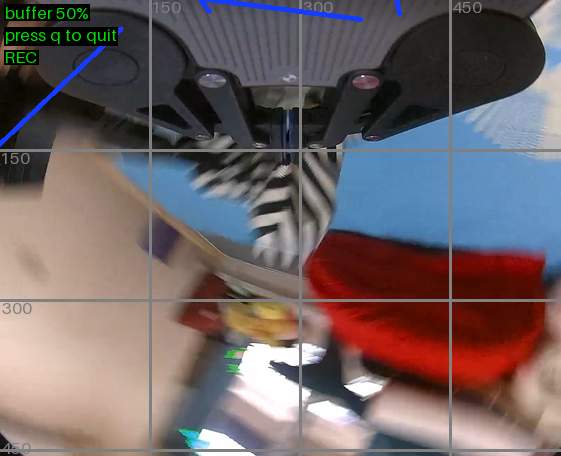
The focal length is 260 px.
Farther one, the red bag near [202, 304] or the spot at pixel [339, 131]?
The red bag near [202, 304].
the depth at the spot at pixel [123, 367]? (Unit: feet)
4.0 feet.
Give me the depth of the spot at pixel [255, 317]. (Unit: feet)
4.4 feet.
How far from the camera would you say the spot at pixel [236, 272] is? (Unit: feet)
4.7 feet.
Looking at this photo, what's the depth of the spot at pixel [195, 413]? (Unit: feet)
5.1 feet.
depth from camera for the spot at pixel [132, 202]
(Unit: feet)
4.4 feet.
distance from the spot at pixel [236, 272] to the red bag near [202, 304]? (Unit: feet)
1.0 feet.
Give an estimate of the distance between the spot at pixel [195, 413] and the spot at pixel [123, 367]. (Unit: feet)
2.5 feet.
